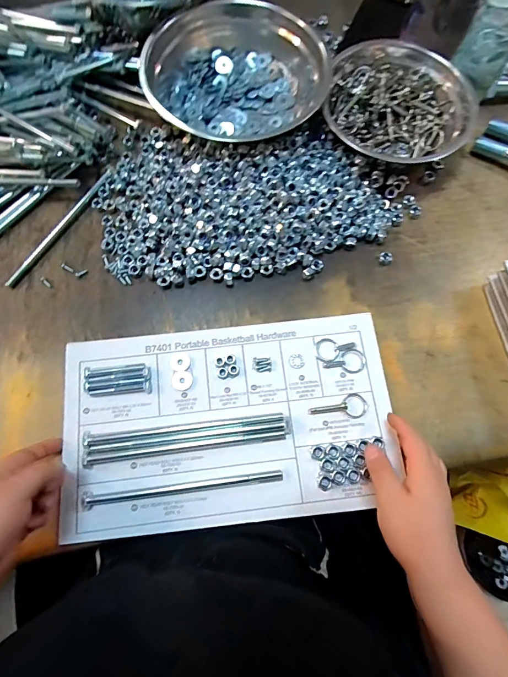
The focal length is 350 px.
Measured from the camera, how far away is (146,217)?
0.467 metres

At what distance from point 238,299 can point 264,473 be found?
216mm

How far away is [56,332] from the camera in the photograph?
0.437m

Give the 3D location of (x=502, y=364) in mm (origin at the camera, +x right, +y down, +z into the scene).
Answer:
(314, 33, 439)

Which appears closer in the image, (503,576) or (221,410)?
(221,410)

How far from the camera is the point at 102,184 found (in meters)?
0.490

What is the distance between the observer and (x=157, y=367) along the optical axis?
42.6 centimetres

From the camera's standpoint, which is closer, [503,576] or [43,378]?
[43,378]

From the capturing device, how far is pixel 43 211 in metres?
0.489

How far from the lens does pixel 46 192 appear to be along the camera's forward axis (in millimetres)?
496

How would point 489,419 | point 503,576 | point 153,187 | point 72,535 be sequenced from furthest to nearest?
1. point 503,576
2. point 153,187
3. point 489,419
4. point 72,535

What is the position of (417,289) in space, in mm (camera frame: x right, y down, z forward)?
(219, -65, 465)

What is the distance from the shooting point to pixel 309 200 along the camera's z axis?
1.498 feet

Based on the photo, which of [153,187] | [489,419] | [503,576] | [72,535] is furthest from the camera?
[503,576]

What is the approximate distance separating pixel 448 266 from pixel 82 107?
0.580 m

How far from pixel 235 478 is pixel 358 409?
0.536 feet

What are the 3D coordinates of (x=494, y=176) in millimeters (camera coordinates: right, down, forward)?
(360, -243, 519)

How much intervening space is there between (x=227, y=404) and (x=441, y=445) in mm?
256

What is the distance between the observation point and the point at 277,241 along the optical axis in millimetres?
453

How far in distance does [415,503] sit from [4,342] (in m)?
0.489

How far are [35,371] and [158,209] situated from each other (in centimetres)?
25.8

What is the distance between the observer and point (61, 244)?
1.551 ft

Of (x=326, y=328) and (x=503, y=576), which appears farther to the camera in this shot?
(x=503, y=576)
